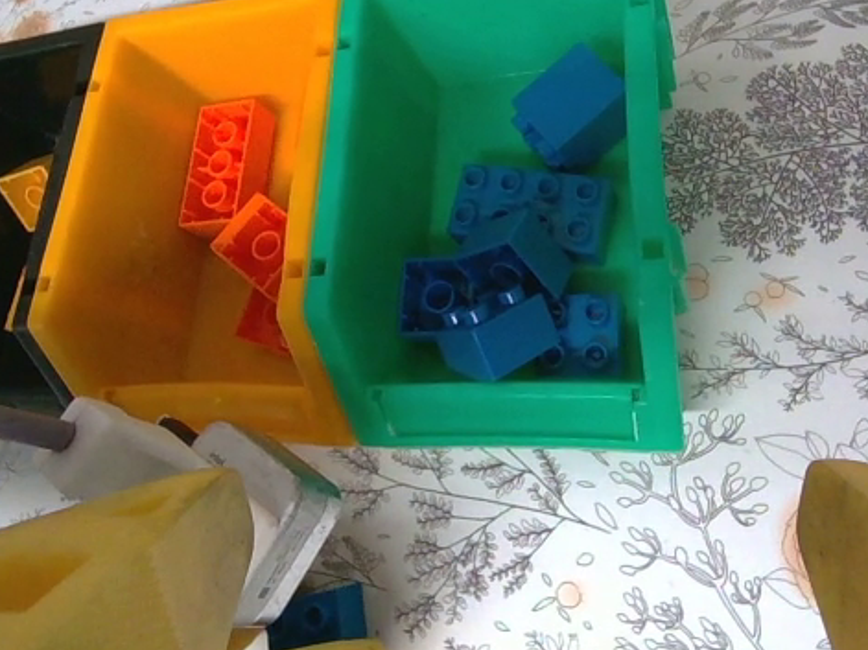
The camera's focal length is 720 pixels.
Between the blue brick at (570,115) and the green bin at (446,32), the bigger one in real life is the green bin.
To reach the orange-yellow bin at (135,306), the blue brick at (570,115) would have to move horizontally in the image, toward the left.
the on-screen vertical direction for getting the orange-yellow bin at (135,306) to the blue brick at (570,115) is up
